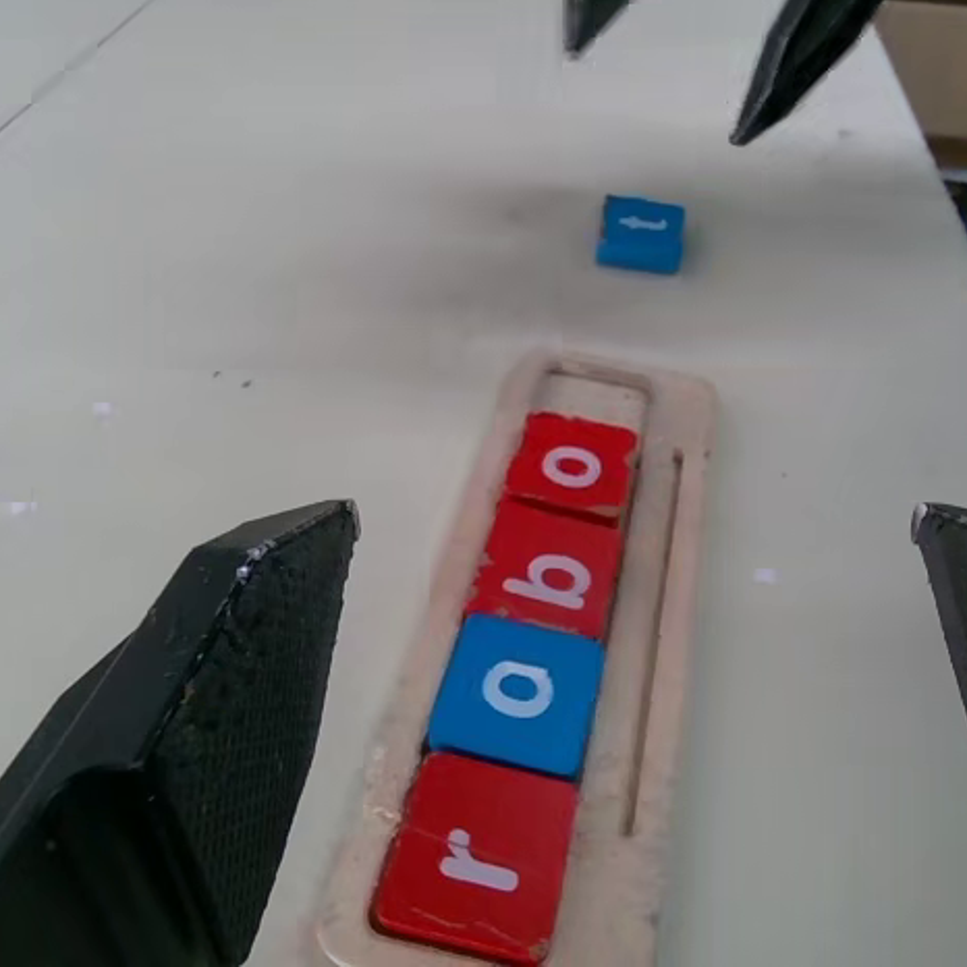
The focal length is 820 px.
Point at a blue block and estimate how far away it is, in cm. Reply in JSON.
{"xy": [517, 692], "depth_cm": 17.2}
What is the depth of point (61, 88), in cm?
36.1
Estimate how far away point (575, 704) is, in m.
0.171
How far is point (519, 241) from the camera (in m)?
0.303
